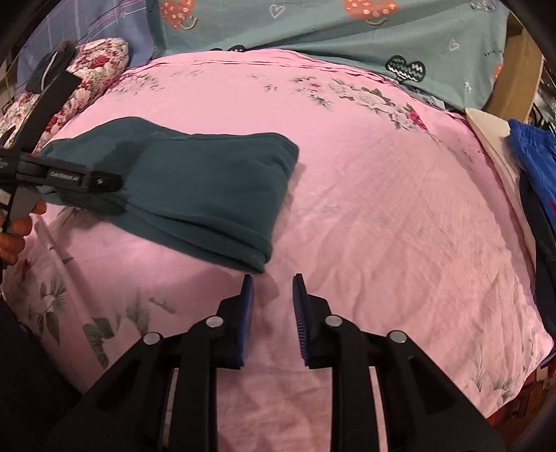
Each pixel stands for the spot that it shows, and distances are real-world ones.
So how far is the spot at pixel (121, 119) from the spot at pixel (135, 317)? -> The actual distance between the spot at pixel (121, 119) and the spot at pixel (135, 317) is close to 319 millimetres.
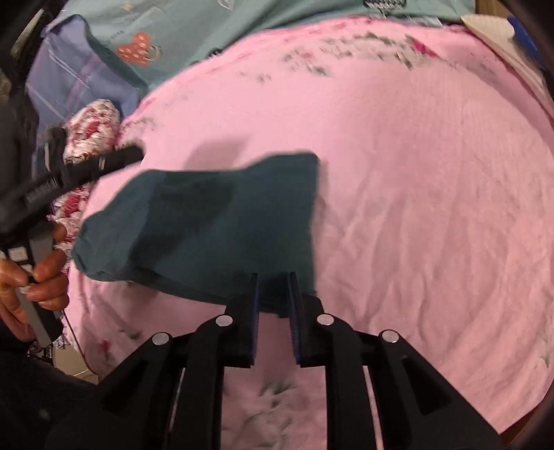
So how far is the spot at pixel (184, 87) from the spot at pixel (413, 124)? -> The actual distance between the spot at pixel (184, 87) and the spot at pixel (413, 124) is close to 587 millimetres.
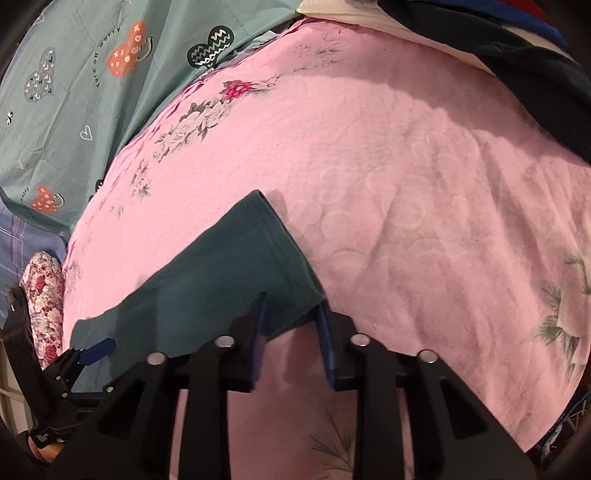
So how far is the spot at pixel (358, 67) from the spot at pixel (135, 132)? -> The actual distance between the spot at pixel (358, 67) and the spot at pixel (135, 132) is close to 583 millimetres.
